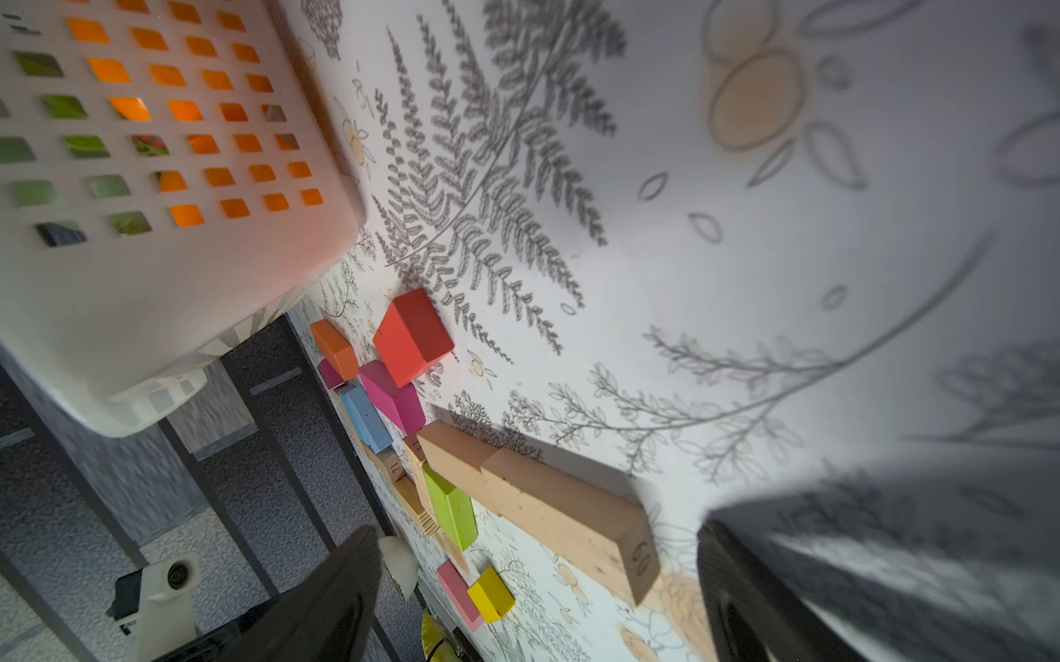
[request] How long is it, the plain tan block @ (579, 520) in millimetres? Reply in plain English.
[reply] I'd put the plain tan block @ (579, 520) at 75 mm.
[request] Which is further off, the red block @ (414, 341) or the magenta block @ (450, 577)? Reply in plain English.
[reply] That's the magenta block.
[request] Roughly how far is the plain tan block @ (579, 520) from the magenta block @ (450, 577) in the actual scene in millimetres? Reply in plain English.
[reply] Somewhere around 329 mm.
